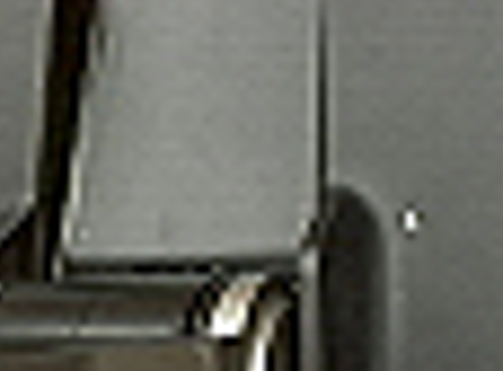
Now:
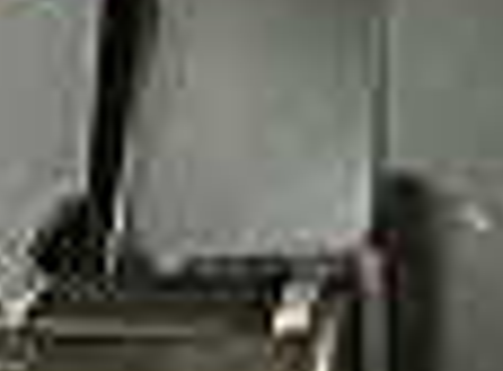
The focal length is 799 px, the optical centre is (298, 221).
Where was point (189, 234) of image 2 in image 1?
[135, 240]
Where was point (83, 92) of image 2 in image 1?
[29, 101]
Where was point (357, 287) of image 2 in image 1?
[294, 289]
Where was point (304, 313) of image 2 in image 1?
[241, 316]
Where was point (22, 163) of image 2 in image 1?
out of view
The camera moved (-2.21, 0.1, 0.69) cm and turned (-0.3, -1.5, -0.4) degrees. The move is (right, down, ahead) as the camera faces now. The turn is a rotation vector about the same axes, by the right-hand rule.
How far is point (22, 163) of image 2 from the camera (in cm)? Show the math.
Same point in image 1: out of view, so can't triangulate
Depth by eye: about 52.5 cm
